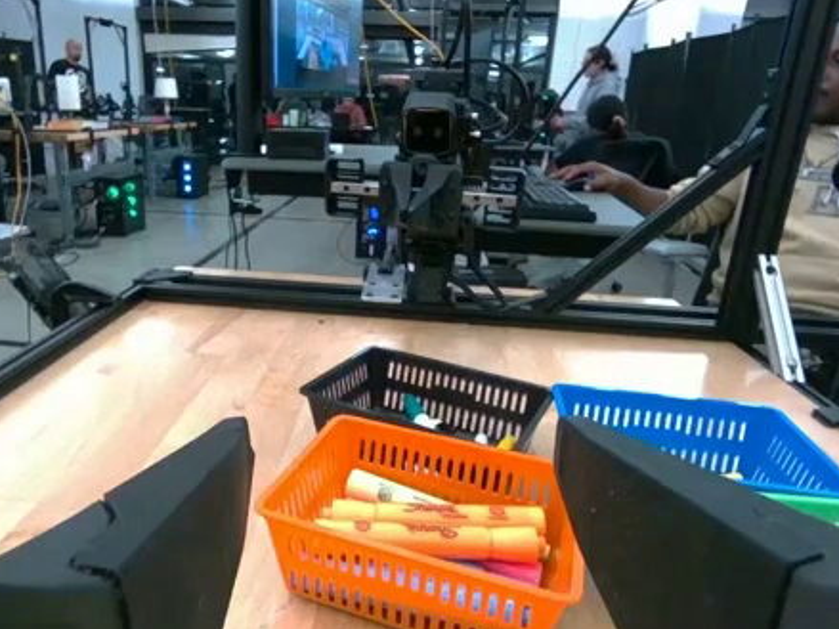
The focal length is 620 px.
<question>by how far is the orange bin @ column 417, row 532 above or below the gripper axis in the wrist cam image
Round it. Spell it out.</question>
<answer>down by fifteen centimetres</answer>
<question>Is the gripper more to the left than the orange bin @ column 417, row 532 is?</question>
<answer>yep</answer>
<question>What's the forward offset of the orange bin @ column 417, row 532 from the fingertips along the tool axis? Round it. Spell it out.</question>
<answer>seventeen centimetres</answer>
